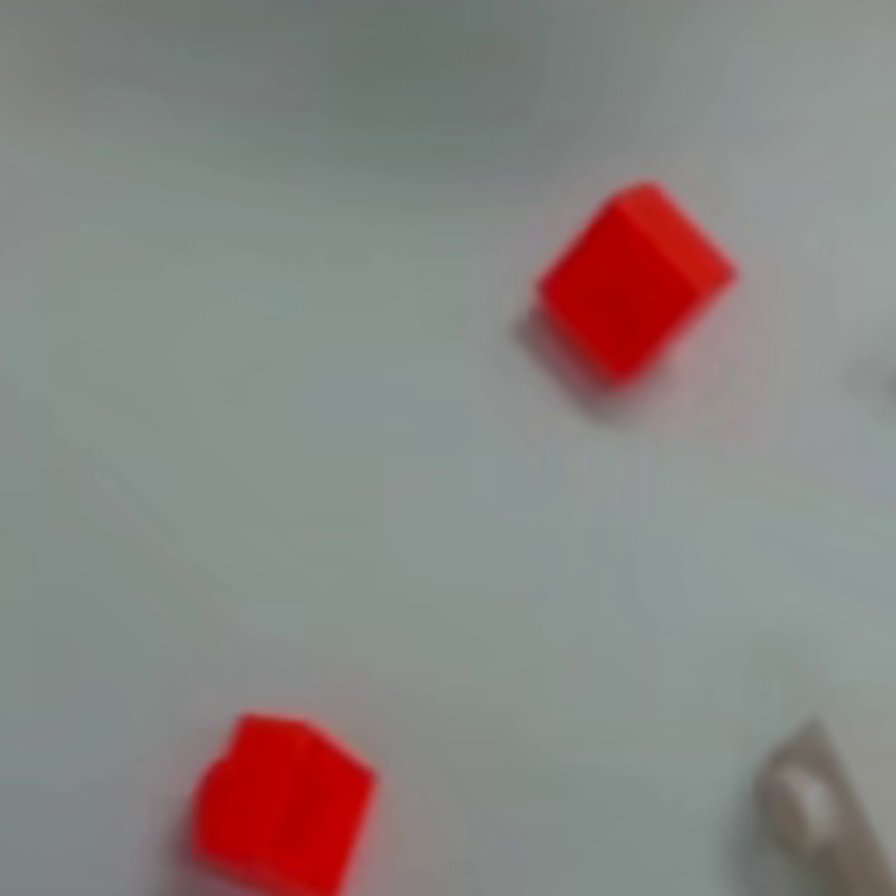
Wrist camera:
[request] Would rotating the camera to the right push the red block at (635,281) further from the centre of view?
[reply] no
[request] If you stood behind the camera looking the way it points, which hand would be on the side of the red block at (635,281): right or left?
[reply] right
